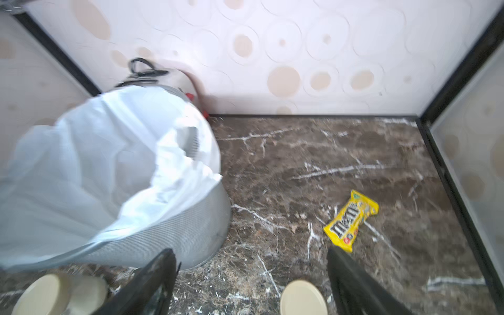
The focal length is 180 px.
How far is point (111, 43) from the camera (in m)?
0.576
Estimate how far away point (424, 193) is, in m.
0.396
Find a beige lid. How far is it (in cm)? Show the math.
Location: (302, 301)
Edges: (281, 297), (323, 297)
Size in pixels = 323 − 281 = 42 px
True size ≈ 7.4 cm
Distance from the camera = focal length × true size / size in pixels = 180 × 7.4 / 42 = 31.7 cm
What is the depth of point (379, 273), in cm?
33.2
